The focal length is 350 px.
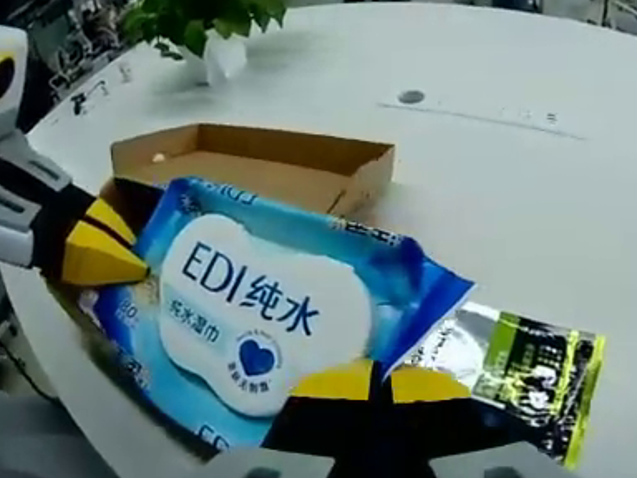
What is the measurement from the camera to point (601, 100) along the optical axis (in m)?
0.381

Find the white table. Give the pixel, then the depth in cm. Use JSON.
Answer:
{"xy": [627, 199], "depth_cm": 26.8}

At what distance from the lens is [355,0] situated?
9.649ft

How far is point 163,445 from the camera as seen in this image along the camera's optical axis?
0.249m

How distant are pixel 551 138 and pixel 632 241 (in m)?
0.179

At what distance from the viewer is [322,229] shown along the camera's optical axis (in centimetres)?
14.1

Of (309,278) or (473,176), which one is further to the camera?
(473,176)

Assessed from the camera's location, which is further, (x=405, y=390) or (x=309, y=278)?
(x=309, y=278)

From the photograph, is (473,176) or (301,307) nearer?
(301,307)

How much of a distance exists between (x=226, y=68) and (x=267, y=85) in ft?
0.480

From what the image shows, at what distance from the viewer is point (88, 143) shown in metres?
0.724

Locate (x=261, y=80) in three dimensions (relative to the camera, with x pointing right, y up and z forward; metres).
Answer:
(-0.125, 0.315, 0.651)

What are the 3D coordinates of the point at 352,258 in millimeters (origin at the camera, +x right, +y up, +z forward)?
(13, -7, 134)

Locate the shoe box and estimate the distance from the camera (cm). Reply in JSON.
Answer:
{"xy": [246, 165], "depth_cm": 41.1}

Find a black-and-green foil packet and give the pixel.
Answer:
(521,372)

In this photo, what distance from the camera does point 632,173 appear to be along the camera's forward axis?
0.939ft

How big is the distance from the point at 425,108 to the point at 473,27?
0.402 meters

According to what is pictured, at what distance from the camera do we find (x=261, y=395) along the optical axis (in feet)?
0.407

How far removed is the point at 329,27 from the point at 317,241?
0.859 meters

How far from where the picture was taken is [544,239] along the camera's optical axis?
27.6 centimetres
